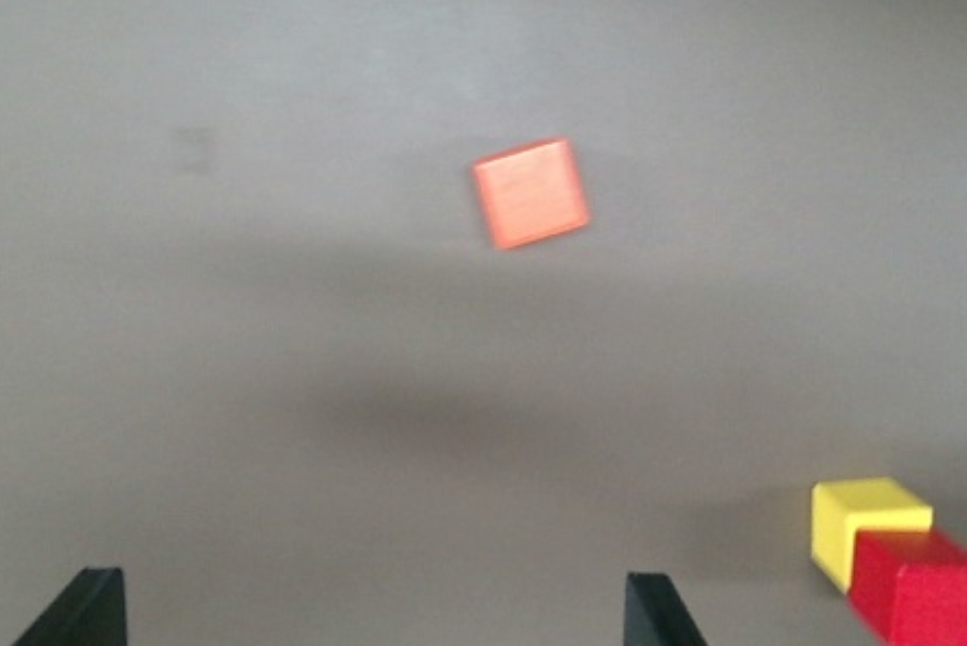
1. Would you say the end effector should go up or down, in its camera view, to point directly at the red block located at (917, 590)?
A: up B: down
B
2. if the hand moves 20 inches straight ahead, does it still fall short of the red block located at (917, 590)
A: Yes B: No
B
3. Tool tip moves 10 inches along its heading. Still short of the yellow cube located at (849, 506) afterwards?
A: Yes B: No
A
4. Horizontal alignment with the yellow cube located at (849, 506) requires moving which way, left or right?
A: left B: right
B
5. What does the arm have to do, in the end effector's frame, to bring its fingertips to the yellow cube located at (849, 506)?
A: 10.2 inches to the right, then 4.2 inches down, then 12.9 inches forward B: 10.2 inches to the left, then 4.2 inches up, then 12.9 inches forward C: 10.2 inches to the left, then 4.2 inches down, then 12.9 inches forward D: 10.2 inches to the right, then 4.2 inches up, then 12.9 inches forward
A
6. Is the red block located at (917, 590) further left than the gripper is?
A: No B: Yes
A
